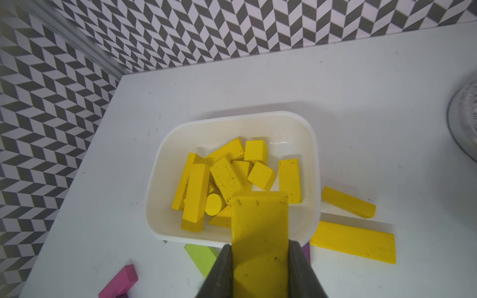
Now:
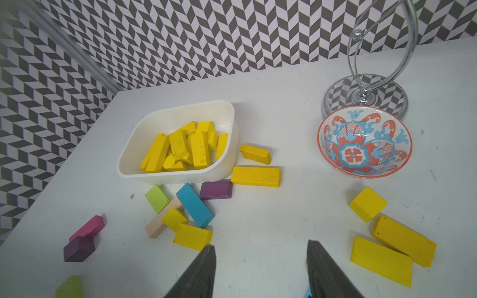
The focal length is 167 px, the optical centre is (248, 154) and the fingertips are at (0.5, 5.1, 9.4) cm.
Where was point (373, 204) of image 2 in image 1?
out of view
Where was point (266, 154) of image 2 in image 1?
[372, 212]
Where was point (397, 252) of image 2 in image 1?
out of view
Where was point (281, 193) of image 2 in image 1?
[398, 273]
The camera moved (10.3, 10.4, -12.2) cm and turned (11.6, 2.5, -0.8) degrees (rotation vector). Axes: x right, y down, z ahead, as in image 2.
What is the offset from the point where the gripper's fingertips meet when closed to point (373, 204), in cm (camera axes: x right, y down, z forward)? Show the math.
In image 1: out of view, so can't triangulate
Depth: about 22.7 cm
Right of the camera: about 16.9 cm
Down from the camera: about 6.3 cm
Offset = (right, down, depth) - fingertips = (16.9, 6.3, 22.7) - (0.5, 5.1, 9.4) = (16.4, 1.2, 13.3) cm
Would closing now pinch that exact spot? no
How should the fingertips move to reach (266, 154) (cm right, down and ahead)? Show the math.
In image 1: (372, 212)
Lens distortion: small
With the camera's turn undone = (372, 212) rotated by (-11.6, -2.5, 0.8) degrees = (371, 253)
Parallax in x = 371 - 266 = 105 px
Pixels from centre = 371 - 248 = 123 px
Depth = (focal length * move right - pixels from centre * move ahead) / parallax = (167 * 10.3 - 123 * (-12.2)) / 105 = (1720.1 - (-1500.6)) / 105 = 3220.7 / 105 = 30.7 cm
Right of the camera = (x - centre x) * depth / focal length = (266 - 248) * 30.7 / 167 = 3.3 cm
Down from the camera = (y - centre y) * depth / focal length = (154 - 154) * 30.7 / 167 = 0.0 cm
Offset = (right, down, depth) - fingertips = (3.3, 0.0, 30.7) - (0.5, 5.1, 9.4) = (2.8, -5.1, 21.3) cm
Would closing now pinch that exact spot? no
